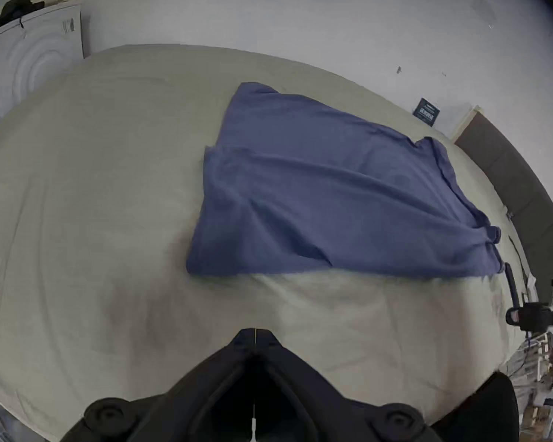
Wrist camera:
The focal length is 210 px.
Is the separation between the point at x=320, y=340 and the camera under 2.3 inches? Answer: no
Please tell me the depth of the point at x=298, y=82 as seen from the camera. Answer: around 19.4 inches
Does the point at x=211, y=337 lie beyond 2 inches of the camera? Answer: yes
what depth is the point at x=315, y=345 at Answer: around 5.5 inches
In this picture, how far from the camera is the point at x=311, y=164? Answer: around 9.8 inches
At what distance from the camera does the point at x=301, y=297 appear? Answer: around 6.3 inches
Depth reading at the point at x=94, y=221? Answer: around 5.4 inches
